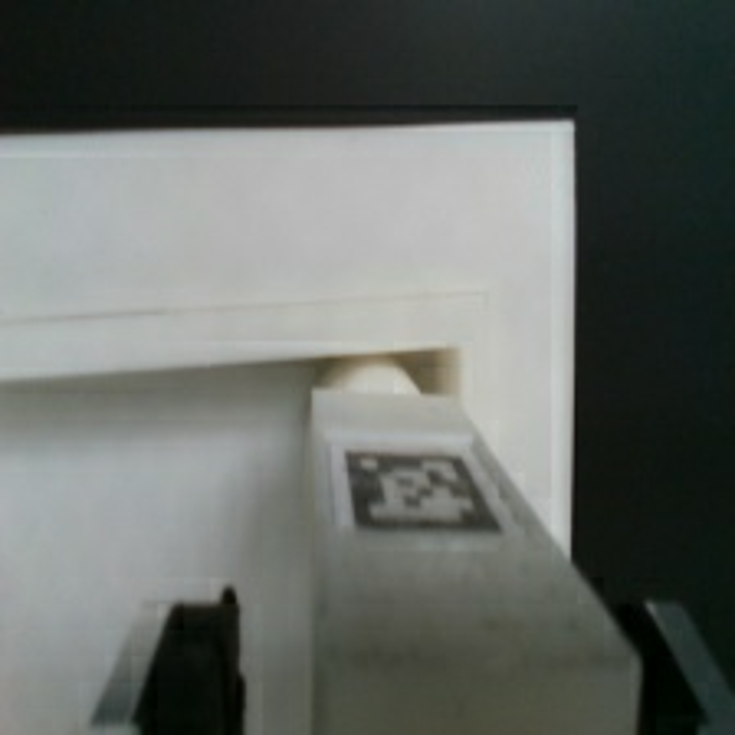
(1) Would you say point (713, 290) or point (211, 388) is farther from the camera?
Solution: Point (713, 290).
(2) Can you tell how far point (21, 651) is from the camera?
Solution: Approx. 0.130 m.
(3) From the camera's point of view, how much farther is point (336, 119) than point (267, 182)?
Solution: Approx. 0.029 m.
(4) From where this photo was taken, how far away is point (103, 119)?
Solution: Approx. 0.126 m.
(5) Is it more than 0.1 m from the camera to point (283, 477)?
Solution: Yep.
(6) Quick check: how far is point (267, 182) from point (713, 290)?
Solution: Approx. 0.129 m.
